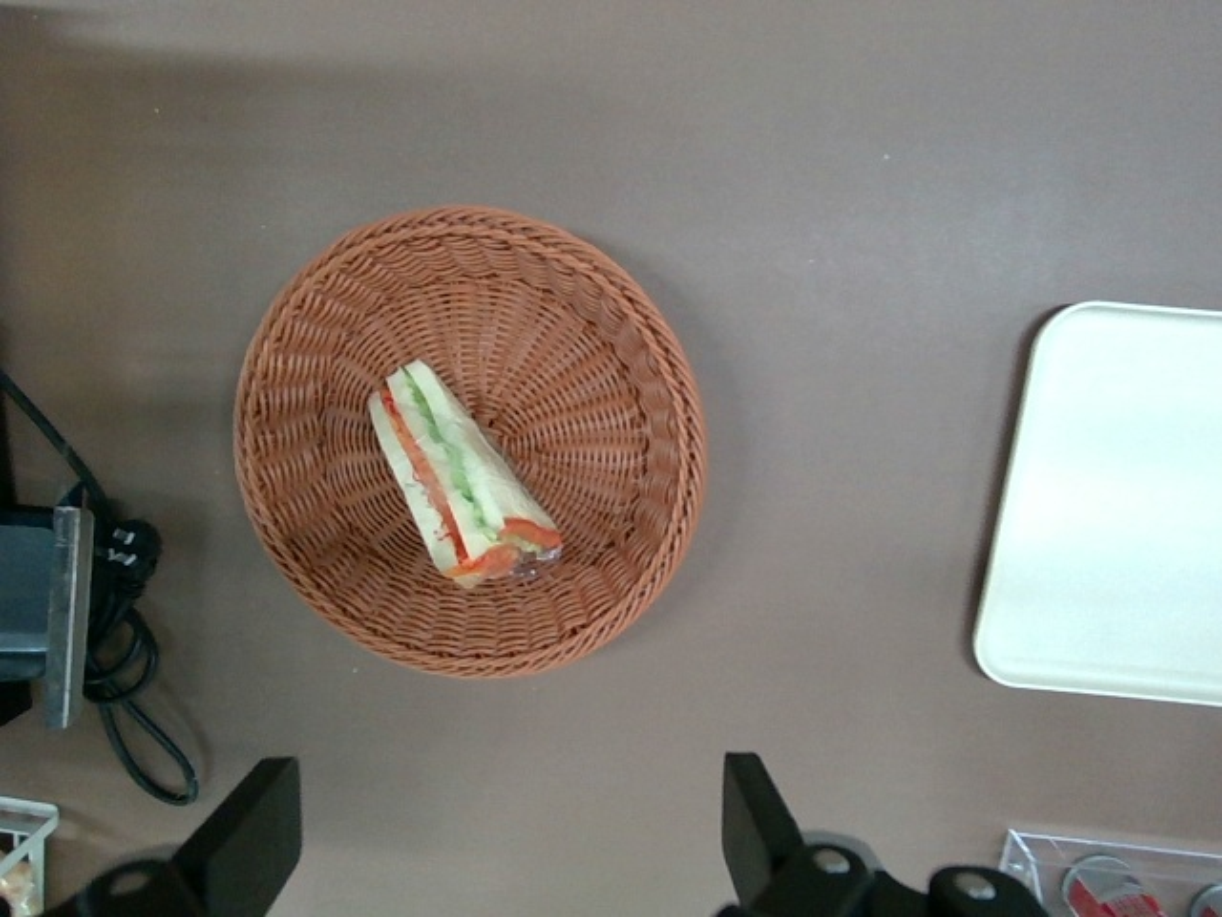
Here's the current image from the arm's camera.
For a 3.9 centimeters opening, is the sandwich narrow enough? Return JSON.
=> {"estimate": false}
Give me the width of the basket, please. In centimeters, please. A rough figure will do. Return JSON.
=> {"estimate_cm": 29}
